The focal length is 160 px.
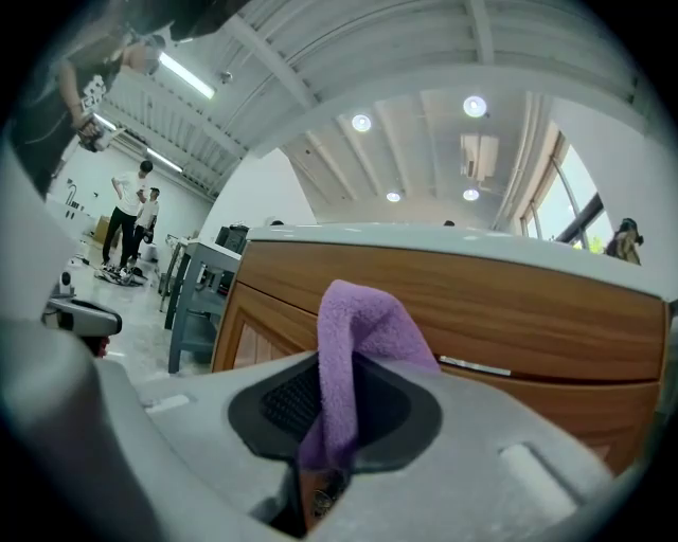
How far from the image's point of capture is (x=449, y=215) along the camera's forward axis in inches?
221.03

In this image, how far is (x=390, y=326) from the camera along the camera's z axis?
0.10m

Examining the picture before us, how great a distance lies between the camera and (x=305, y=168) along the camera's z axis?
20.495ft

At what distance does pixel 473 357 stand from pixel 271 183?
4153 mm

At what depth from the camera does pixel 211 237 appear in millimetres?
2198

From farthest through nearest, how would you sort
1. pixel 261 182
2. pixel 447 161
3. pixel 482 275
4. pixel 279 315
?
pixel 447 161
pixel 261 182
pixel 279 315
pixel 482 275

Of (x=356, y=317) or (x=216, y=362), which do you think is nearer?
(x=356, y=317)

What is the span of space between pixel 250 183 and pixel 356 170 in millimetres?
5153

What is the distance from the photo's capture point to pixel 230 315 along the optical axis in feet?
0.75

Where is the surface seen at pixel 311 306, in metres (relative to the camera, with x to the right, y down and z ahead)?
(-0.028, 0.034, 0.151)

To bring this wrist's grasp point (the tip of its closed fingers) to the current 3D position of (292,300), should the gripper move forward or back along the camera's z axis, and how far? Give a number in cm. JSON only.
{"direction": "forward", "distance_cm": 6.0}

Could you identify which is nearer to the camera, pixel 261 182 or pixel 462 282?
pixel 462 282

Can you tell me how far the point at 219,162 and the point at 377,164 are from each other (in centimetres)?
553.8

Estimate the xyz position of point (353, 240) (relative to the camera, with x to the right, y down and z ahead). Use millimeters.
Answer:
(12, -30, 151)

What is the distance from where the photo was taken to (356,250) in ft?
0.48

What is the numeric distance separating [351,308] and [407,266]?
0.194 ft

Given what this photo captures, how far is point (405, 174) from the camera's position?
5.70 m

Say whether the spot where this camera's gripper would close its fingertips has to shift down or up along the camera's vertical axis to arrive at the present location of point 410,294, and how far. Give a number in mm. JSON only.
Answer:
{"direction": "up", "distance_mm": 35}

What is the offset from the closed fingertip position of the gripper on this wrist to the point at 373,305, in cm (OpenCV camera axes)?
(2.7, -3.2, -1.1)

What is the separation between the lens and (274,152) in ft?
10.26

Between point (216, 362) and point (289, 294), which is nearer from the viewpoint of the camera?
point (289, 294)

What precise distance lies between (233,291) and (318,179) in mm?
7926

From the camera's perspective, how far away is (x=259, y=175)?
2.82 m

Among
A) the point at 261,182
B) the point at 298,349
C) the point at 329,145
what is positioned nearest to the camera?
the point at 298,349

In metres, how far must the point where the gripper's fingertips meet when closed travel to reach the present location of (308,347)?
0.04

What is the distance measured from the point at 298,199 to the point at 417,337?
189.19 inches

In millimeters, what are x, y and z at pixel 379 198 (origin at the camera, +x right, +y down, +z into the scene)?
(1903, -3617, 7372)
